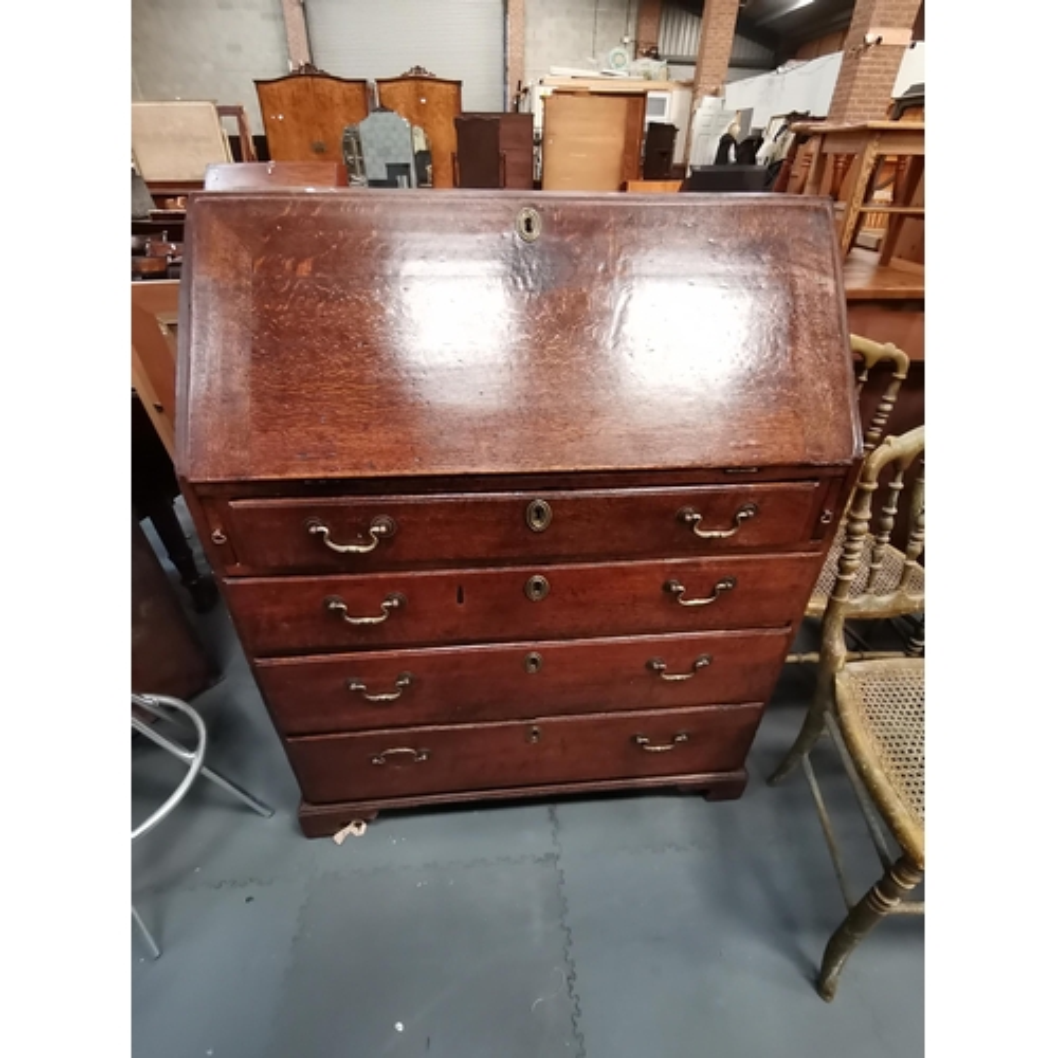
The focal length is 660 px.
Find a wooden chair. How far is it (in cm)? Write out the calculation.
Location: (874, 699)
Endpoints: (828, 999), (887, 441)
Size in pixels = sqrt((887 - 828)^2 + (999 - 441)^2) = 561 px
Physical size ≈ 83.0 cm
Depth = focal length * physical size / size in pixels = 660 * 83.0 / 561 = 97.6 cm
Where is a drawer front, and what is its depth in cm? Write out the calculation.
Location: (519, 527)
Endpoints: (231, 540), (815, 515)
Size in pixels = sqrt((815 - 231)^2 + (540 - 515)^2) = 585 px
Physical size ≈ 77.6 cm
Depth = focal length * physical size / size in pixels = 660 * 77.6 / 585 = 87.5 cm
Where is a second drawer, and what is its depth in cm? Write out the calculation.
Location: (519, 602)
Endpoints: (235, 618), (811, 585)
Size in pixels = sqrt((811 - 235)^2 + (618 - 585)^2) = 577 px
Physical size ≈ 83.4 cm
Depth = focal length * physical size / size in pixels = 660 * 83.4 / 577 = 95.4 cm
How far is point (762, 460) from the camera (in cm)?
85.5
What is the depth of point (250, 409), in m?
0.80
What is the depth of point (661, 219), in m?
0.88
